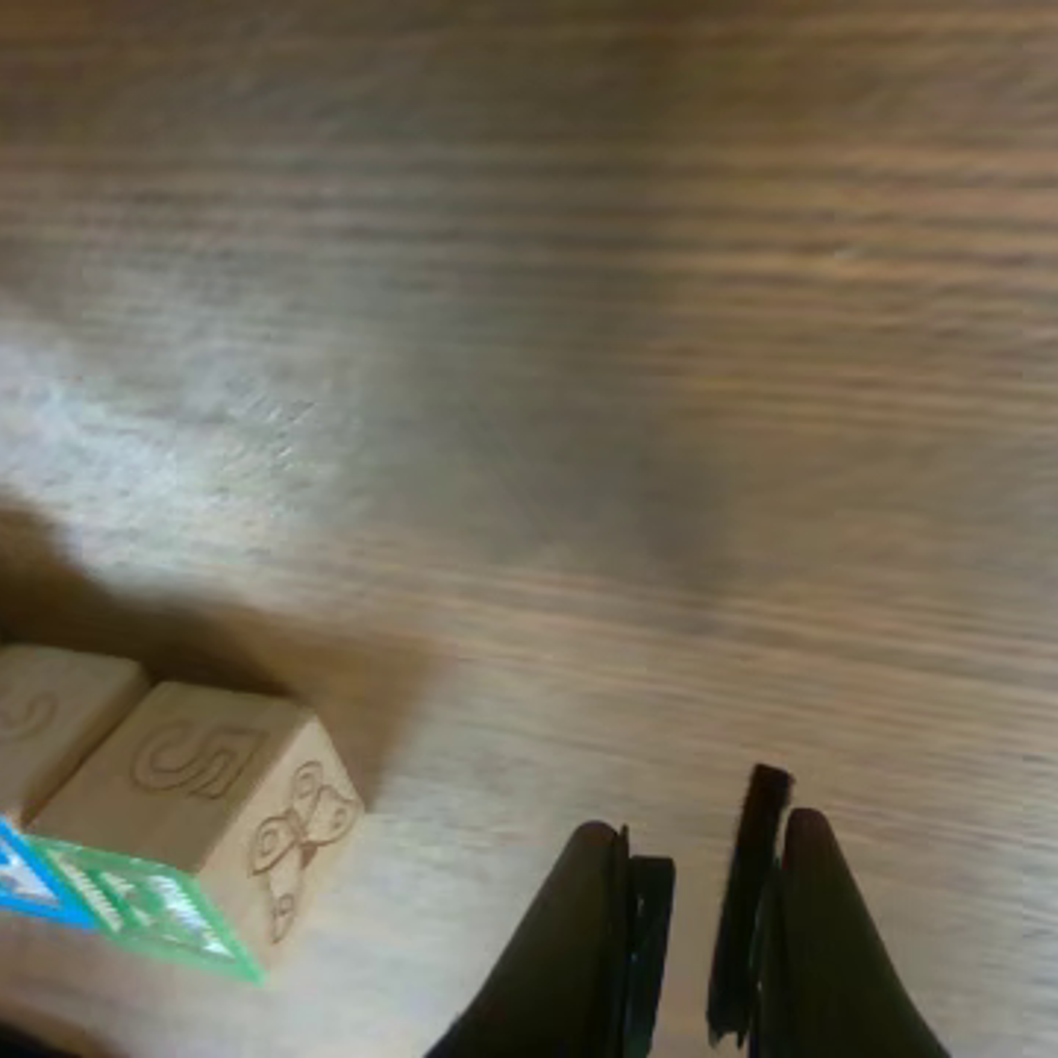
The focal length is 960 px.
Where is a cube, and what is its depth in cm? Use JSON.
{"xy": [192, 833], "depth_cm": 13.3}
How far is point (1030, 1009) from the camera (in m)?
0.143
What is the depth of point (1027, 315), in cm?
8.0
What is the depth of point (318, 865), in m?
0.152
